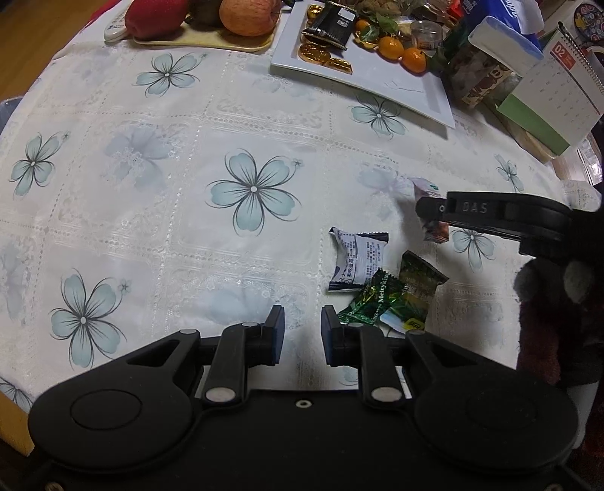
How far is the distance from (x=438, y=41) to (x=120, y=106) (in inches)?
17.63

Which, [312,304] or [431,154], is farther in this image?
[431,154]

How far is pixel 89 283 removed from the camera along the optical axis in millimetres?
180

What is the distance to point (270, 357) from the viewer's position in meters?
0.105

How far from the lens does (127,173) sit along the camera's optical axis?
0.695 ft

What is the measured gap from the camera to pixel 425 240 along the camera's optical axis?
0.275 meters

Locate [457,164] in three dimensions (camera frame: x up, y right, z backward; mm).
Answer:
(108, 202, -325)

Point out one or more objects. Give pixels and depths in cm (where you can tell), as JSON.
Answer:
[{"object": "jar", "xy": [479, 76], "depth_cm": 30.3}, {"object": "dark green packet", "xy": [419, 287], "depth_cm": 22.9}, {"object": "green foil Meltykiss candy", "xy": [372, 302], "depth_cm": 22.5}, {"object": "desk calendar", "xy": [559, 83]}]

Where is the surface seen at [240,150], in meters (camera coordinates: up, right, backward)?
(0.090, -0.060, -0.247)

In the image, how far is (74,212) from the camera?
0.189 meters

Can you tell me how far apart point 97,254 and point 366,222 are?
24.3cm

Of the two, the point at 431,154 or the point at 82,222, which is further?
the point at 431,154

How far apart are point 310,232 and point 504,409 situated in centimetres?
20.8

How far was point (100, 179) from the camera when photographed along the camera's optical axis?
7.99 inches

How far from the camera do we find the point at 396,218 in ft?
0.888

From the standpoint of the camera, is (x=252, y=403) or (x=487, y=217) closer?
(x=252, y=403)

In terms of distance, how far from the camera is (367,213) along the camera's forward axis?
26.3 cm

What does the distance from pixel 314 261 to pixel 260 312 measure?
6.2cm
